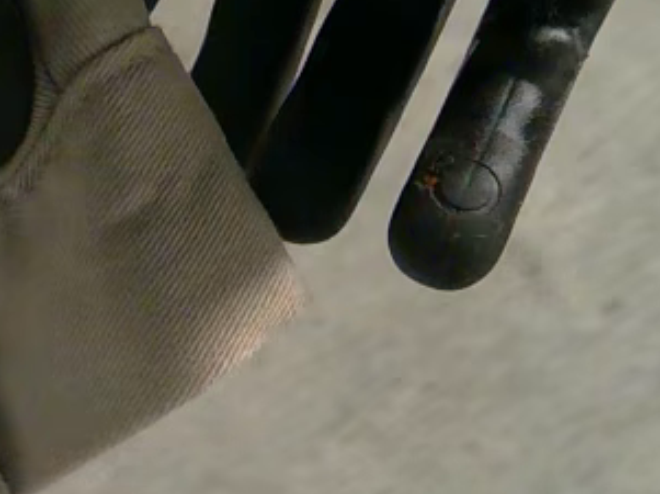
What's the camera depth reading for the surface at (645, 240), in centimeters? Return JSON. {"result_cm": 72.0}
Camera-to-surface at (599, 84) range, in centimeters? Return JSON. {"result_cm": 73.3}
Depth estimate for the surface at (242, 385), please. In centimeters, please. Return JSON. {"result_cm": 71.7}
In three-dimensional space, how far apart are the surface at (485, 352) and the surface at (492, 473), in centimeters? Return JSON. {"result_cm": 9.5}
Guess how far the surface at (461, 459) is from the lens. In centimeters, please. Return JSON. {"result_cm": 70.7}
Looking at this photo, what's the depth of the surface at (650, 378), in centimeters? Return JSON. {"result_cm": 71.0}
How far off is the surface at (492, 473) from whoever took this picture, in centimeters? Return JSON. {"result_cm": 70.5}
How far is the surface at (485, 352) from where the picture was taken, in centimeters? Return JSON. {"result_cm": 71.5}
